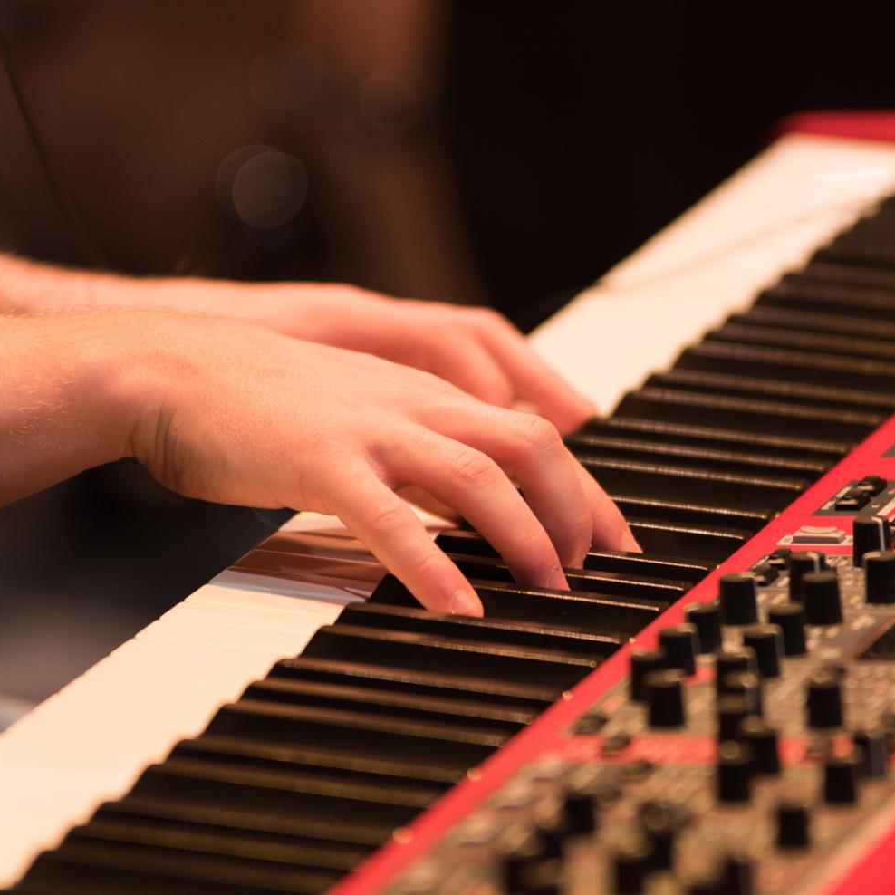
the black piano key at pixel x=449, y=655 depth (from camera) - 80.6 centimetres.
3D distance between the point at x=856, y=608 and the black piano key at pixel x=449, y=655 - 12.1 centimetres.
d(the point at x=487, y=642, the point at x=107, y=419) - 16.1 centimetres.
